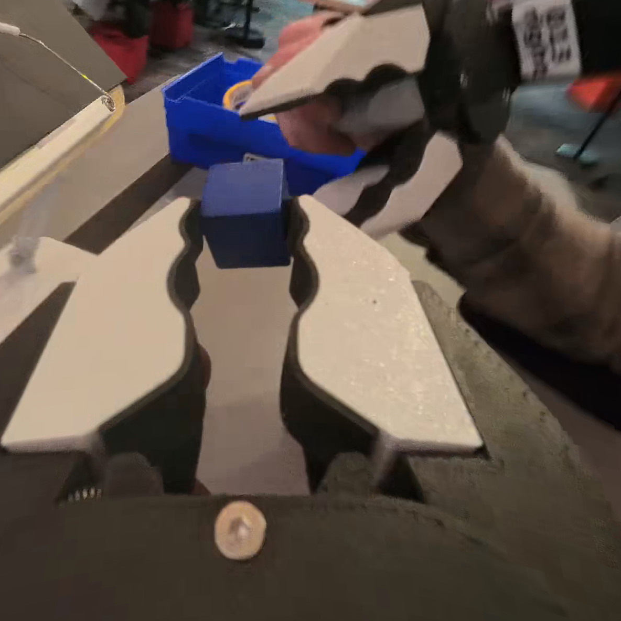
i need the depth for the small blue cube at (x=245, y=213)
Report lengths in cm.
11.6 centimeters.
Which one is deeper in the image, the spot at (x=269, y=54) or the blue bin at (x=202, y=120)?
The spot at (x=269, y=54).
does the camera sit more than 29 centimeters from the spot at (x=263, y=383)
Yes.
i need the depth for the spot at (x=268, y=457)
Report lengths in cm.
Roughly 32.8 centimeters from the viewpoint.
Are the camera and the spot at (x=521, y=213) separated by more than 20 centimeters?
Yes.
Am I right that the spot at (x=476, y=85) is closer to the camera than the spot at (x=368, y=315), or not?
No.
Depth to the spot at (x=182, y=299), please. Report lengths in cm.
That's 9.6 centimeters.
